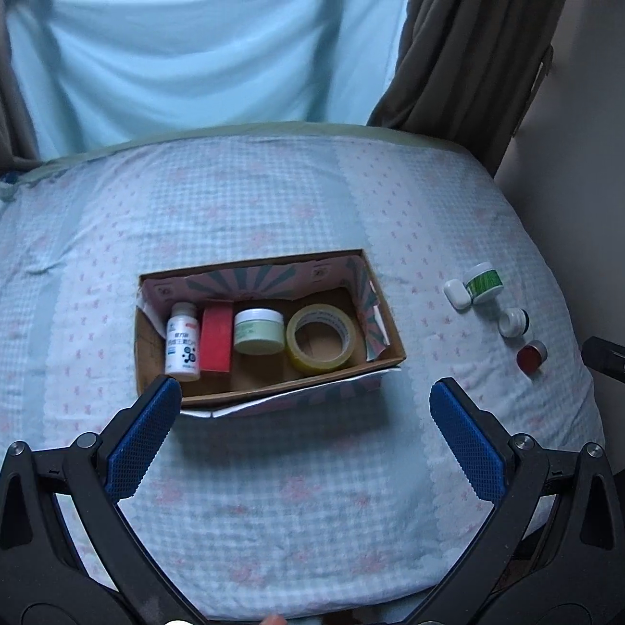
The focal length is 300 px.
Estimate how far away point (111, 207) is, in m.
0.511
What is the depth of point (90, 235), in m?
0.473
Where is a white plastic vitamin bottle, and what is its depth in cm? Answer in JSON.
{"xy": [182, 332], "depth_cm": 36.1}
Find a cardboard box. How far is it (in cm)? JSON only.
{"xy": [340, 279], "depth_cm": 44.6}
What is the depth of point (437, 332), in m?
0.455
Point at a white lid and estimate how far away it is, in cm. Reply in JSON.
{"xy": [254, 313], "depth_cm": 37.1}
